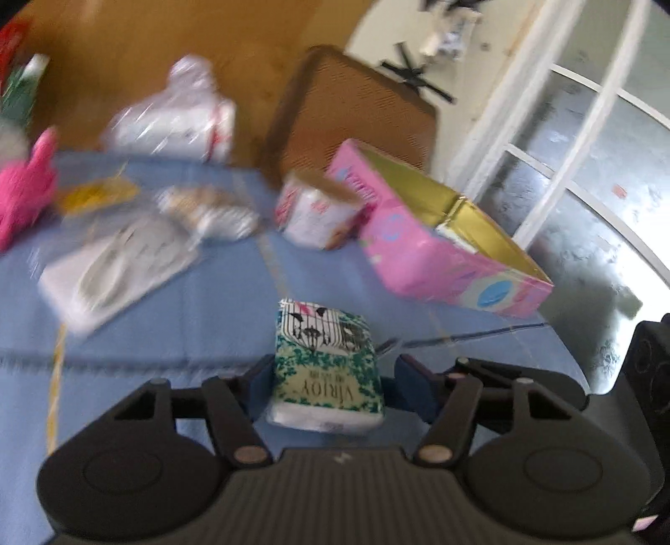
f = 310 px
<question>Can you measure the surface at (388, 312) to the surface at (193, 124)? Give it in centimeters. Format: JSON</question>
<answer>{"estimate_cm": 31.2}</answer>
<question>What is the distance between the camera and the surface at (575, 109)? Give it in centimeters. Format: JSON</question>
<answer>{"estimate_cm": 47.4}</answer>
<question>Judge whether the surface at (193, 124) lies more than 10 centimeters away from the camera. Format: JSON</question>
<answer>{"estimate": true}</answer>
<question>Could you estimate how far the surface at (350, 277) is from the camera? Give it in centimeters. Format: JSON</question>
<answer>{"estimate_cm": 28.6}</answer>
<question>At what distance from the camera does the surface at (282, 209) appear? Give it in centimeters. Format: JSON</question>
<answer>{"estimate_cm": 29.4}</answer>
